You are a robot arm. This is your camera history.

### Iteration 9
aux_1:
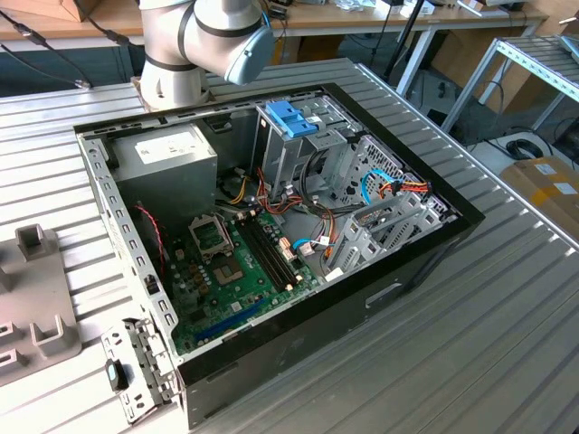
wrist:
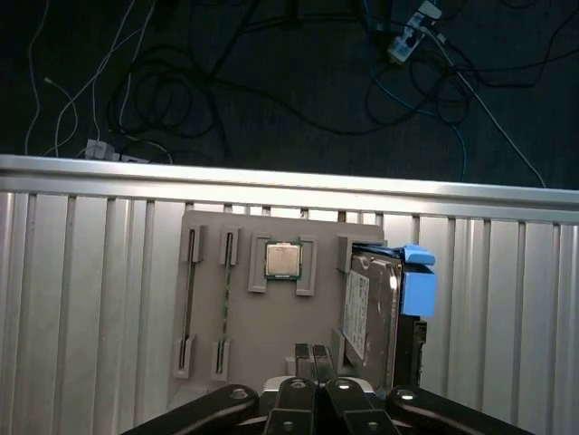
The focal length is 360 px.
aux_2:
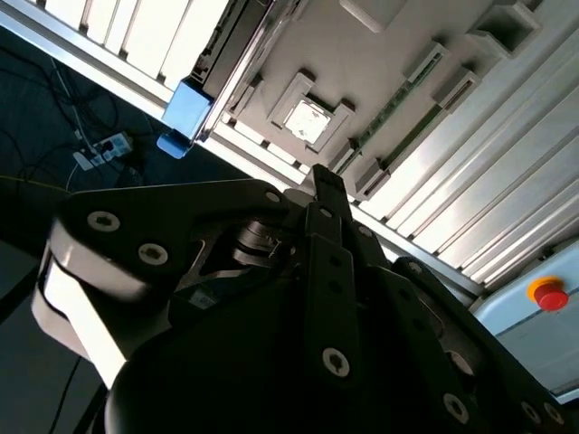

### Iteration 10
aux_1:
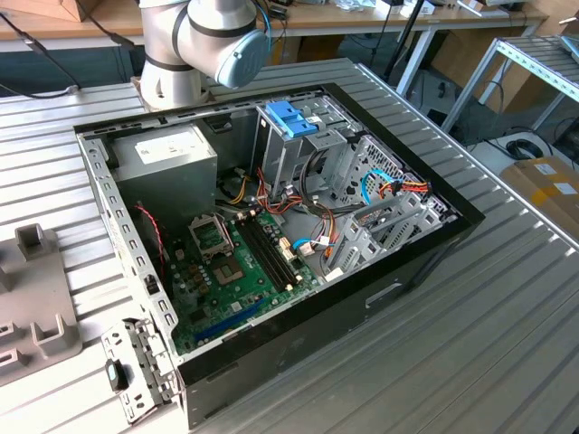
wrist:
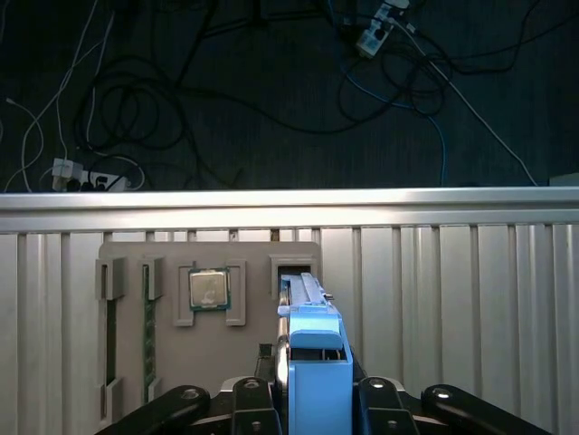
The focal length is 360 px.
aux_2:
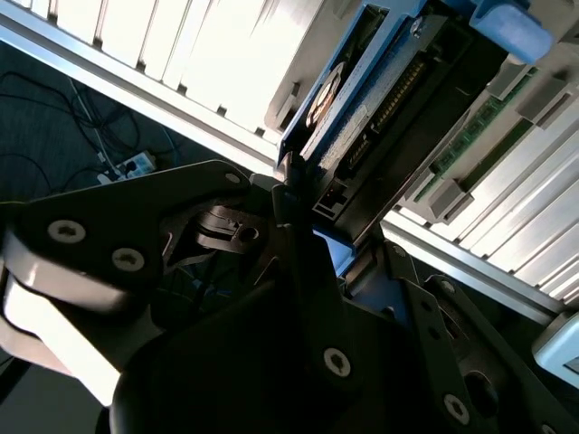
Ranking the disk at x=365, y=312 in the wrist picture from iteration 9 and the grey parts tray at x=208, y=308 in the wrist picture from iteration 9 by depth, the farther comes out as the grey parts tray.
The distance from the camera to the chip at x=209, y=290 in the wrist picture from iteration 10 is 32.2 centimetres.
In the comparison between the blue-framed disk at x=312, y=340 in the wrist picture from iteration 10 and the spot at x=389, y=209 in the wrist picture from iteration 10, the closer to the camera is the blue-framed disk at x=312, y=340 in the wrist picture from iteration 10.
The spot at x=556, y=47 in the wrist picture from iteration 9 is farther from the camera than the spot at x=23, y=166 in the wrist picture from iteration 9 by 89.6 centimetres.
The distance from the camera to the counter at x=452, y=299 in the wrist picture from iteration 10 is 35.2 centimetres.
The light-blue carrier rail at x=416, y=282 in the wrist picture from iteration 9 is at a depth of 21.6 centimetres.
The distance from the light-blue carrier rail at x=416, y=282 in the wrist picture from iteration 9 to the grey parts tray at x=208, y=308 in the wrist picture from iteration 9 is 21.8 centimetres.
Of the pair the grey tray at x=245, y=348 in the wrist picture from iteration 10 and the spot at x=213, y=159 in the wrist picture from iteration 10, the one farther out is the spot at x=213, y=159 in the wrist picture from iteration 10.
